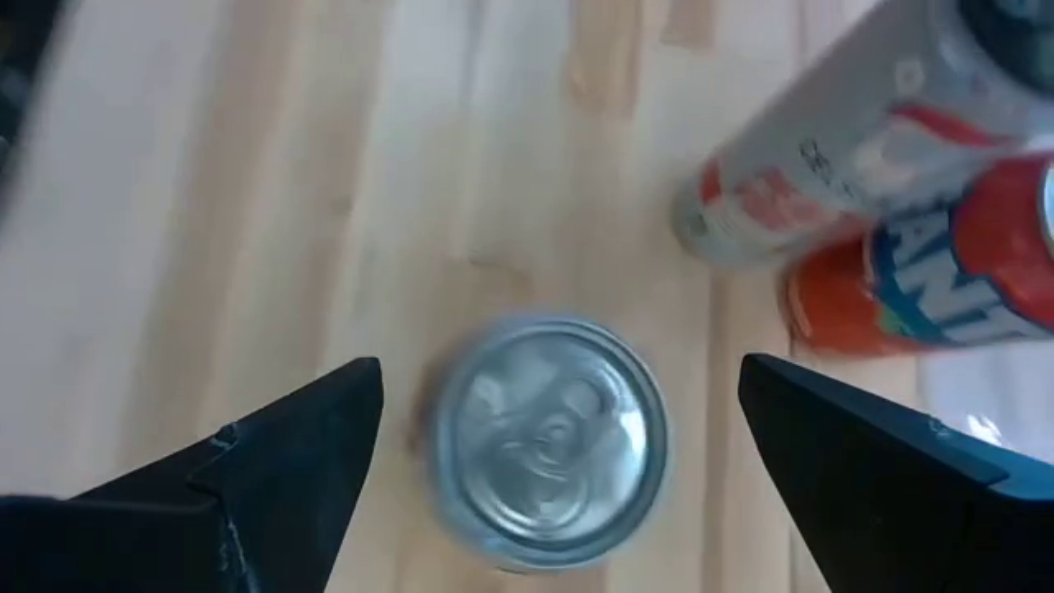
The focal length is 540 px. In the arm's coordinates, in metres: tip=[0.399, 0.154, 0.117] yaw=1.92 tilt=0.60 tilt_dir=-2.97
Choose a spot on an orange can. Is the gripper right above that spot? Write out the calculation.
Orange can: at (939, 285)
Where the gripper would land: (509, 404)
Error right in the image ≈ 0.142 m
Error up in the image ≈ 0.039 m
Image right, in the arm's axes = (cos(yaw), sin(yaw)) = (cos(1.92), sin(1.92)) = (-0.342, 0.940)
Image up, in the arm's axes = (-sin(yaw), cos(yaw)) = (-0.940, -0.342)
Move = error right × image right + error up × image up = 0.142 × (-0.342, 0.940) + 0.039 × (-0.940, -0.342) = (-0.085, 0.120) m
Goal = tip + move = (0.399, 0.154) + (-0.085, 0.120) = (0.314, 0.274) m
Length of the move = √((-0.085)² + 0.120²) = 0.147 m
Lined up (within 0.02 m)? 0.147 ≥ 0.02, so no
